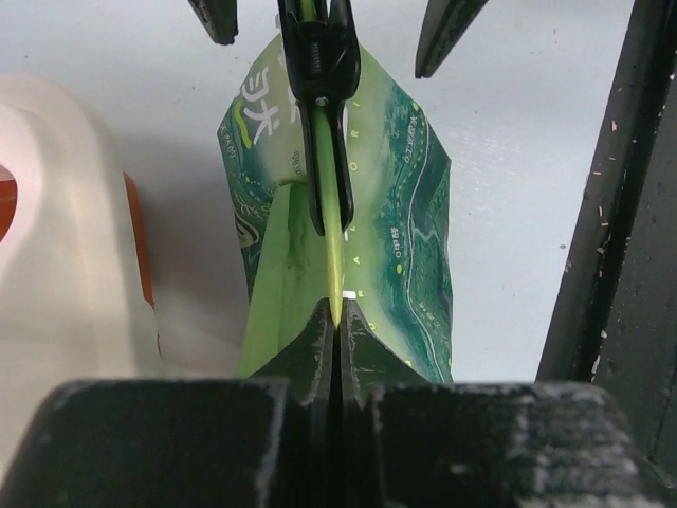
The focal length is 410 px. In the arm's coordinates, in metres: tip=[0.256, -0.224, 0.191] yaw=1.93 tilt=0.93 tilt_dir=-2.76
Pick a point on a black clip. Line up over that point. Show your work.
Black clip: pixel (321, 48)
Where the gripper would land: (342, 304)
Gap right in the picture: about -0.005 m
Gap up in the picture: about 0.078 m
Picture right, in the arm's axes = (cos(yaw), sin(yaw)) = (cos(1.93), sin(1.93)) = (-0.352, 0.936)
Picture up, in the arm's axes = (-sin(yaw), cos(yaw)) = (-0.936, -0.352)
Move = gap right * picture right + gap up * picture up = -0.005 * (-0.352, 0.936) + 0.078 * (-0.936, -0.352) = (-0.071, -0.032) m
New position = tip + move = (0.256, -0.224) + (-0.071, -0.032) = (0.185, -0.256) m
Length of the move = sqrt((-0.071)^2 + (-0.032)^2) = 0.078 m
Lined up before the move (within 0.02 m)? 0.078 >= 0.02, so no
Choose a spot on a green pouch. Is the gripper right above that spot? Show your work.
Green pouch: pixel (396, 264)
Where the gripper would land: (342, 304)
Gap right in the picture: about 0.023 m
Gap up in the picture: about 0.016 m
Picture right, in the arm's axes = (cos(yaw), sin(yaw)) = (cos(1.93), sin(1.93)) = (-0.352, 0.936)
Picture up, in the arm's axes = (-sin(yaw), cos(yaw)) = (-0.936, -0.352)
Move = gap right * picture right + gap up * picture up = 0.023 * (-0.352, 0.936) + 0.016 * (-0.936, -0.352) = (-0.023, 0.016) m
New position = tip + move = (0.256, -0.224) + (-0.023, 0.016) = (0.233, -0.208) m
Length of the move = sqrt((-0.023)^2 + 0.016^2) = 0.028 m
Lined up (within 0.02 m)? 0.028 >= 0.02, so no
